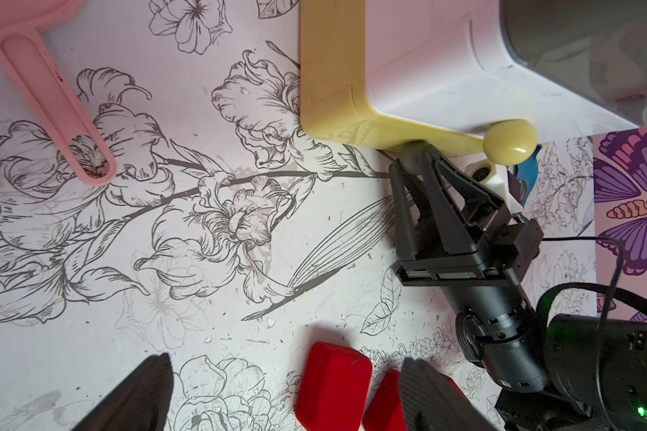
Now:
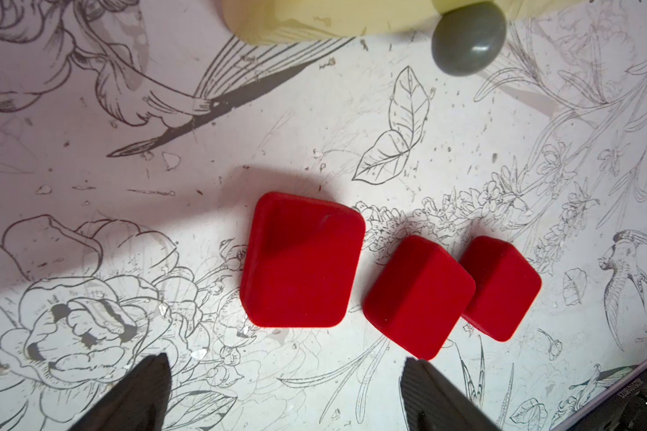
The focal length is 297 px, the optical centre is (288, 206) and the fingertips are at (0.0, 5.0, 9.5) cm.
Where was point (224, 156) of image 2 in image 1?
[296, 319]
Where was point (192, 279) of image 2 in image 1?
[269, 399]
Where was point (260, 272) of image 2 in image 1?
[311, 392]
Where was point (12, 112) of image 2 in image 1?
[204, 297]
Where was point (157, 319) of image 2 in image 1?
[245, 427]
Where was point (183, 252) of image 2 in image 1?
[267, 379]
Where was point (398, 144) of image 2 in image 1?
[385, 310]
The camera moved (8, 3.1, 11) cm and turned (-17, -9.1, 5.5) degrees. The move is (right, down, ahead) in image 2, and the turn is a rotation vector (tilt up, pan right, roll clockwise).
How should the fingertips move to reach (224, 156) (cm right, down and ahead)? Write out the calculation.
Match in image 1: (296, 319)
Lens distortion: small
With the camera's turn undone = (296, 319) rotated by (17, 9.1, -5.5) degrees = (348, 224)
Parallax in x = 348 - 224 = 124 px
Pixels from centre = 348 - 288 = 60 px
Depth = (focal length · move right - pixels from centre · move ahead) / parallax = (297 · 8 - 60 · 11) / 124 = (2376 - 660) / 124 = 1716 / 124 = 13.8 cm
Right of the camera = (x - centre x) · depth / focal length = (224 - 288) · 13.8 / 297 = -3.0 cm
Down from the camera = (y - centre y) · depth / focal length = (156 - 206) · 13.8 / 297 = -2.3 cm
From the fingertips = (right, down, depth) - fingertips = (-3.0, -2.3, 13.8) - (0.0, 5.0, 9.5) = (-3.0, -7.3, 4.3) cm
Would closing now pinch that exact spot? no
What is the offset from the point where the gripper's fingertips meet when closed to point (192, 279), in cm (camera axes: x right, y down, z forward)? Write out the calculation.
Match in image 1: (269, 399)
Lens distortion: small
With the camera's turn undone = (269, 399) rotated by (17, 9.1, -5.5) degrees = (328, 291)
Parallax in x = 328 - 192 = 136 px
Pixels from centre = 328 - 288 = 40 px
Depth = (focal length · move right - pixels from centre · move ahead) / parallax = (297 · 8 - 40 · 11) / 136 = (2376 - 440) / 136 = 1936 / 136 = 14.2 cm
Right of the camera ≈ -4.6 cm
Down from the camera ≈ 3.3 cm
From the fingertips = (right, down, depth) - fingertips = (-4.6, 3.3, 14.2) - (0.0, 5.0, 9.5) = (-4.6, -1.7, 4.7) cm
Would closing now pinch that exact spot? no
